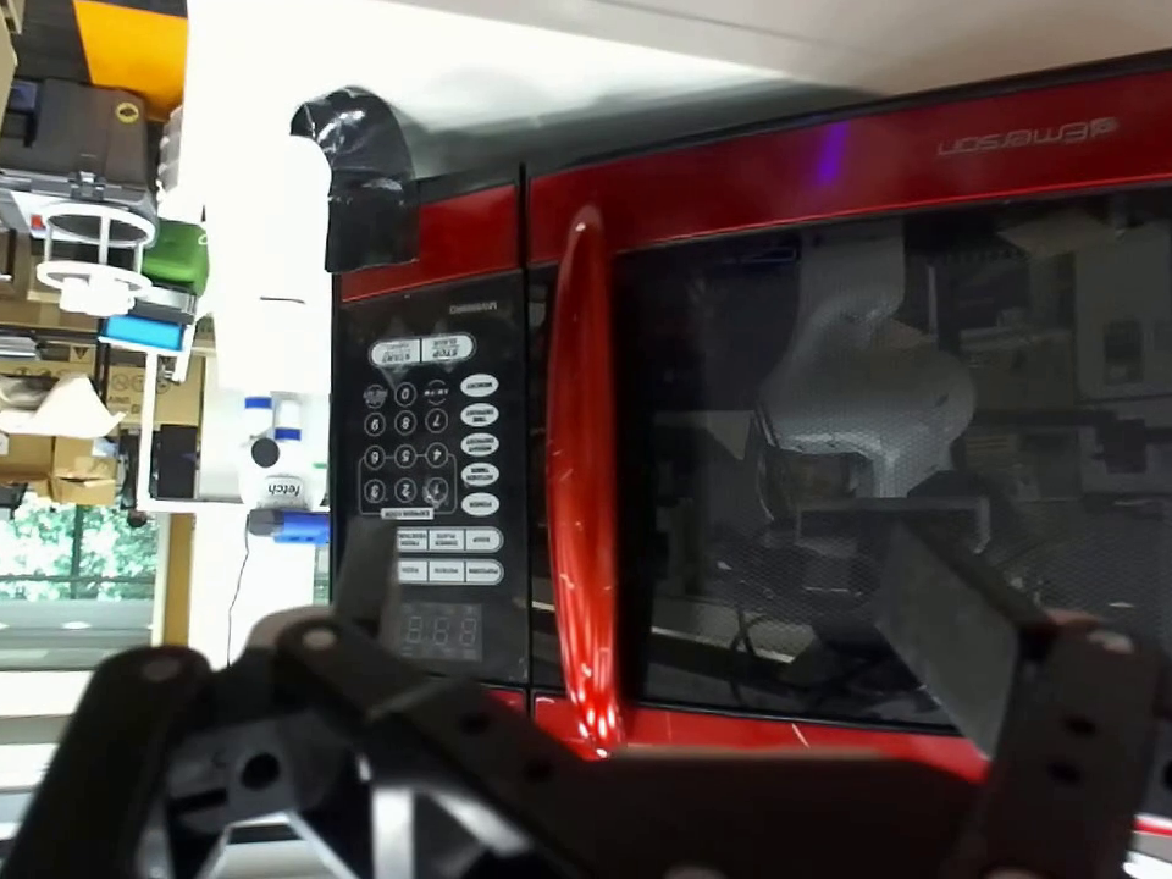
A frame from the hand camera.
Query: Hey, how wide's the red handle?
Result: 2.6 centimetres
Query: Say the depth of the microwave door.
Result: 33.2 centimetres
Query: how long is the thing, the red handle
Result: 20.8 centimetres
Query: Estimate how far from the lens the red handle is.
Result: 33.7 centimetres
